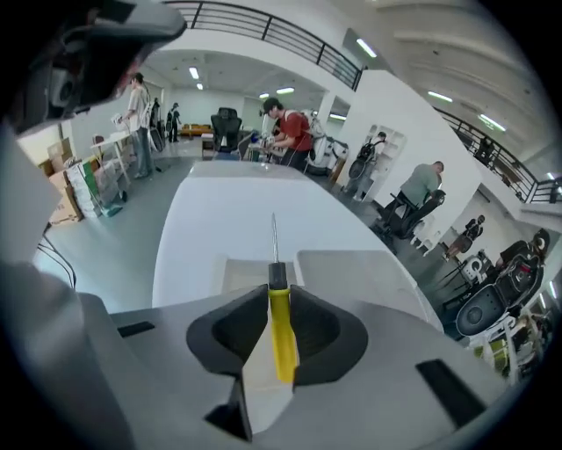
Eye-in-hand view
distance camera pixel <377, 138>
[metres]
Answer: It's about 2.459 metres away.
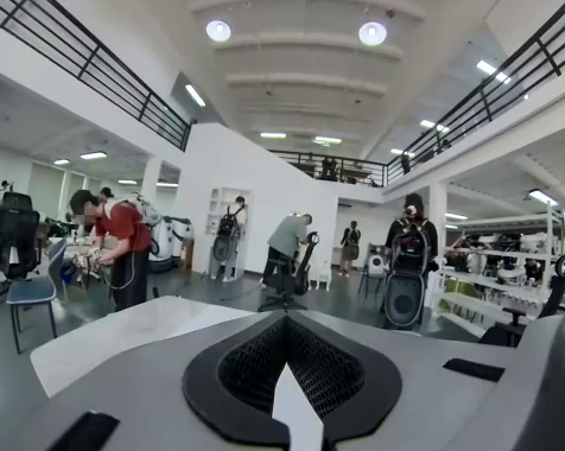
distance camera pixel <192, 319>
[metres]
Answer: It's about 0.593 metres away.
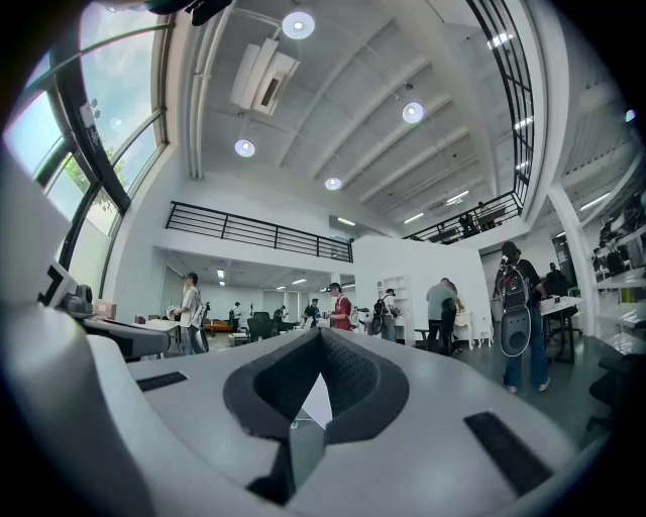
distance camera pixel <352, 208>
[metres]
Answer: It's about 6.961 metres away.
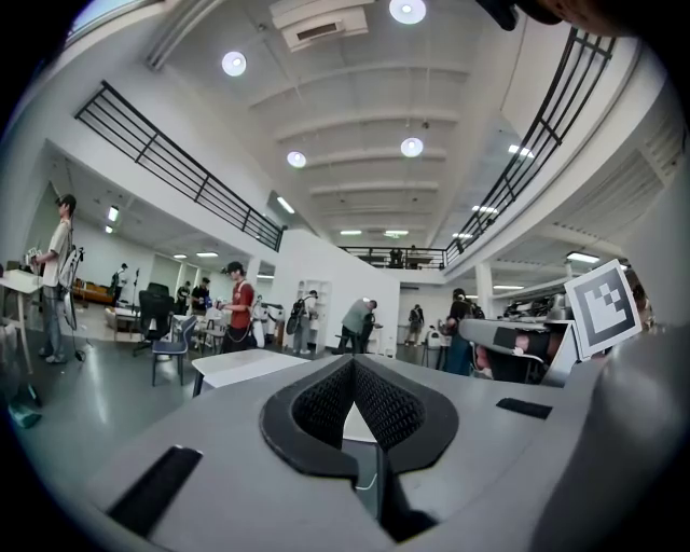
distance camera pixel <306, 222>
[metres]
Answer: It's about 7.152 metres away.
